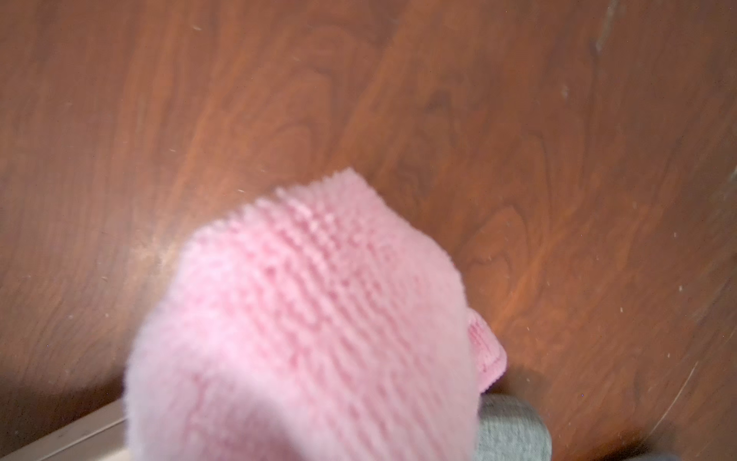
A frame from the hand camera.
the surface at 509,194 depth from viewpoint (inches): 6.2
the surface at 464,183 minus the surface at 255,35 depth (inches): 1.1
3D dist the surface at 556,299 to the surface at 471,153 (inches): 4.7
measured depth of the surface at 471,153 (inches): 5.8
distance from the surface at 509,194 to the surface at 119,95 (inches): 8.3
est. distance the surface at 464,183 to the surface at 255,35 (inches): 5.1
